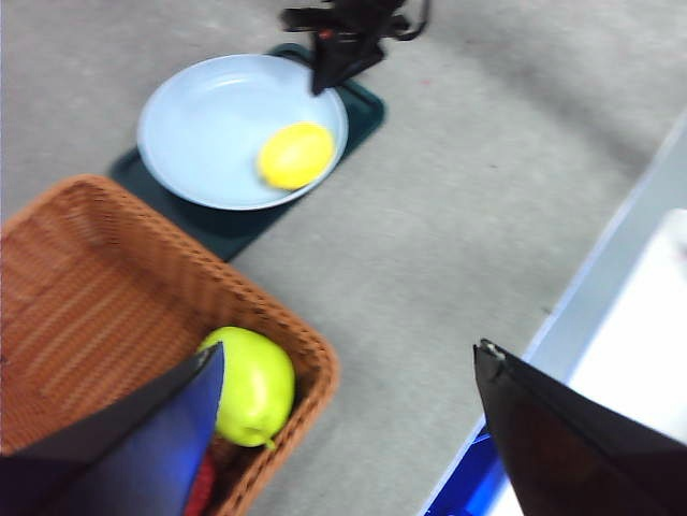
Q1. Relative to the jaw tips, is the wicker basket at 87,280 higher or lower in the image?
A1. Higher

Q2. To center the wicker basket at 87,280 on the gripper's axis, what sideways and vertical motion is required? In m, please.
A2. Left by 0.236 m, down by 0.100 m

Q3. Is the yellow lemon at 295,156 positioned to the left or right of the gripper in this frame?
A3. Left

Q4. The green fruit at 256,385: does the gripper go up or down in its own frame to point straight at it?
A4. Down

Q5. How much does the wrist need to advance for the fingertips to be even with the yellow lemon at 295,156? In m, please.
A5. 0.365 m

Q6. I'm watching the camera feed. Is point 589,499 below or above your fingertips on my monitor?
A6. Below

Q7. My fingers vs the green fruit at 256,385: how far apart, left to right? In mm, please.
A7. Left by 64 mm

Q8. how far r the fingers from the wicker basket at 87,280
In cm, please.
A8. 39.2 cm

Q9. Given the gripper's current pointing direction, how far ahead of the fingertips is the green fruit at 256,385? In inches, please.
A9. 6.6 in

